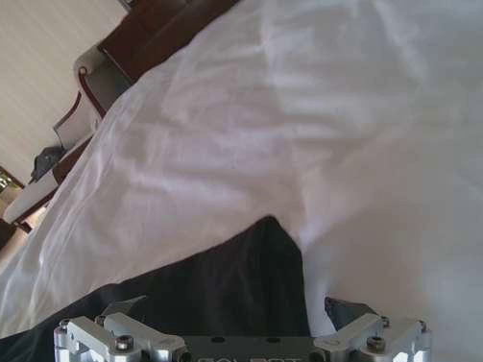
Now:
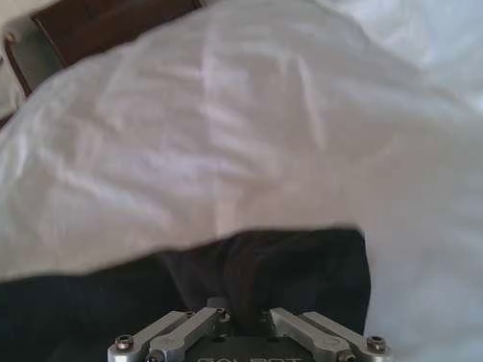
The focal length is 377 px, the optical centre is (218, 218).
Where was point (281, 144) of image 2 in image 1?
[368, 90]
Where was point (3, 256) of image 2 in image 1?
[88, 266]
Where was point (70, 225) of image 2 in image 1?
[146, 225]
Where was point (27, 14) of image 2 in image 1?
[95, 46]
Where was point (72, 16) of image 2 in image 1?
[133, 38]
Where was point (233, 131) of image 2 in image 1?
[306, 92]
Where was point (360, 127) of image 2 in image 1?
[473, 42]
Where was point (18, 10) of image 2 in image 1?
[87, 45]
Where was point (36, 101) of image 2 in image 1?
[109, 118]
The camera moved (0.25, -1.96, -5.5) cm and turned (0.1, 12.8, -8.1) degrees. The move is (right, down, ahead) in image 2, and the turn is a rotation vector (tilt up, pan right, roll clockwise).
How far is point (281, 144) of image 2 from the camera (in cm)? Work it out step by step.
Same point in image 1: (368, 90)
Lens distortion: small
Corrected for the turn = (368, 90) rotated by (-0.1, -12.8, 8.1) degrees = (292, 114)
Parallax in y = 114 − 144 = -30 px
Pixels from centre = 114 − 218 = -104 px
Depth = (focal length × move down − pixels from centre × move ahead) / parallax = (377 × (-1.96) − (-104) × (-5.5)) / (-30) = (-738.92 − 572) / (-30) = -1310.92 / (-30) = 43.7 cm
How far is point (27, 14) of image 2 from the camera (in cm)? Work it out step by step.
Same point in image 1: (95, 46)
Lens distortion: small
Corrected for the turn = (95, 46) rotated by (-0.1, -12.8, 8.1) degrees = (23, 6)
Parallax in y = 6 − 14 = -8 px, too small to triangulate
Depth by eye ≈ 268.1 cm
